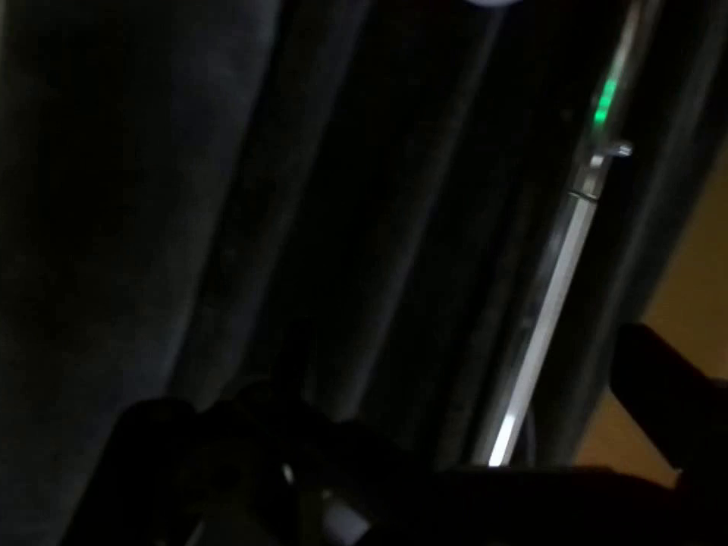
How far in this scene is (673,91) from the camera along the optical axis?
285mm

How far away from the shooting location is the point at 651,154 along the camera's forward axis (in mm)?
287

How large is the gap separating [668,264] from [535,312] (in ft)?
0.246

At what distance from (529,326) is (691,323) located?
612 millimetres

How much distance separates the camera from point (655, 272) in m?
0.296

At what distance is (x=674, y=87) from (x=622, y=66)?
1.16 inches

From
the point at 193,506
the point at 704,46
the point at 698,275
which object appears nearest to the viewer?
the point at 193,506

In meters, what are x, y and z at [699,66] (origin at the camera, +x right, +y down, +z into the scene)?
(0.168, -0.104, 0.282)

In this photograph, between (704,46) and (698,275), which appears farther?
(698,275)

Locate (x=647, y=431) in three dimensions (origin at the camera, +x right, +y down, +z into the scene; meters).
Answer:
(0.071, 0.040, 0.140)

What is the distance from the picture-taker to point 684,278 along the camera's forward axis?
2.605 feet

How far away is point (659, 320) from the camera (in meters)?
0.802

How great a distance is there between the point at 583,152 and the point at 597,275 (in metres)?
0.065

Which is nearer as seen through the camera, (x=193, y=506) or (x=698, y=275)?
(x=193, y=506)

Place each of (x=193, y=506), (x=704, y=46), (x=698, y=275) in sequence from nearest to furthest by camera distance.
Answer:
(x=193, y=506), (x=704, y=46), (x=698, y=275)

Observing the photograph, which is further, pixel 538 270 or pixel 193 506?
pixel 538 270

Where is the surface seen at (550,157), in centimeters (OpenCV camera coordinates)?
(9.4, -5.9, 28.4)

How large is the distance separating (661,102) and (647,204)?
0.052 meters

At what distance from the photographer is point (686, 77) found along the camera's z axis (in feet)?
0.926

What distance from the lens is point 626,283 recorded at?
11.74 inches

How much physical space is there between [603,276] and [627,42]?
0.387 ft

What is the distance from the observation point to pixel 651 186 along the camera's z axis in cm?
28.7

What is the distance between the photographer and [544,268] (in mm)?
288
